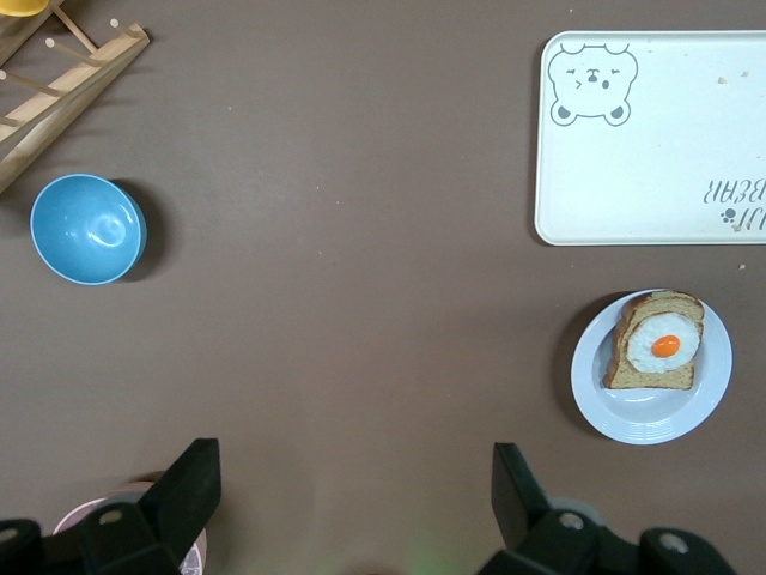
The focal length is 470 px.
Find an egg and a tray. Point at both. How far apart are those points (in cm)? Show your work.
Egg: at (663, 342), depth ≈ 59.9 cm
Tray: at (652, 137), depth ≈ 60.6 cm
Gap in the image plane ≈ 26.9 cm
Depth gap = 60.6 - 59.9 = 0.7 cm
Total distance = sqrt(gap in the image plane^2 + depth gap^2) = sqrt(26.9^2 + 0.7^2) = 26.9 cm
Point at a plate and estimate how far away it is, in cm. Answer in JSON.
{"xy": [648, 416], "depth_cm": 64.8}
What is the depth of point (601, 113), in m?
0.60
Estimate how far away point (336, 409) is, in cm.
66.2
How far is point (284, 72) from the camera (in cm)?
58.6
